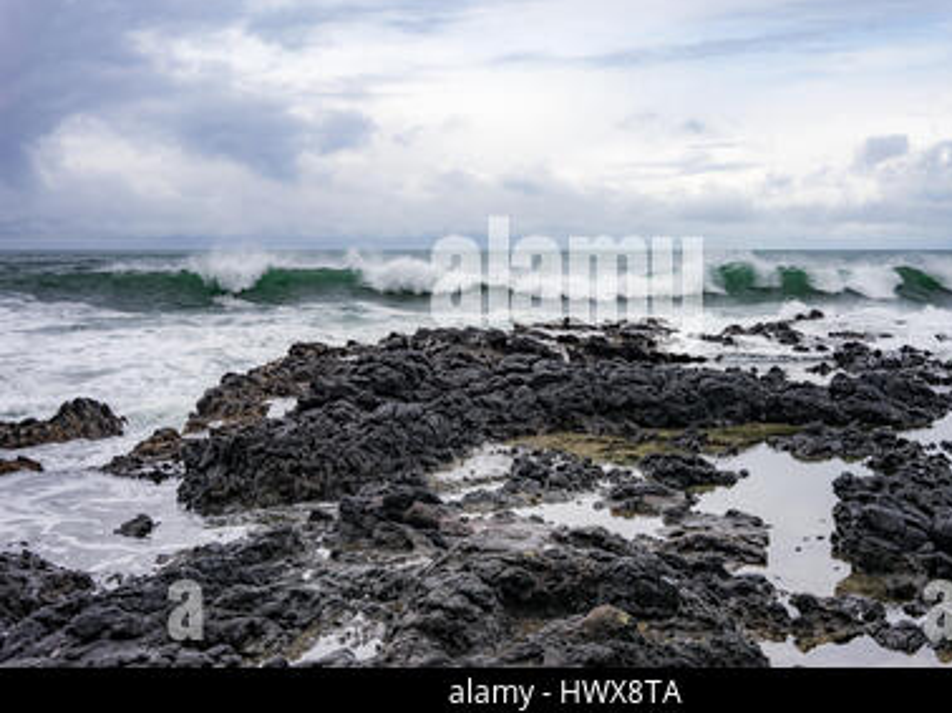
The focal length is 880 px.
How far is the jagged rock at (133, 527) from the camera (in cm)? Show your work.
Edge pixels: (121, 536), (153, 517)
True span: about 33.8 cm
Span in pixels = sqrt((153 - 121)^2 + (536 - 517)^2) = 37 px
Distance from the camera = focal length * true span / span in pixels = 880 * 33.8 / 37 = 803.9 cm
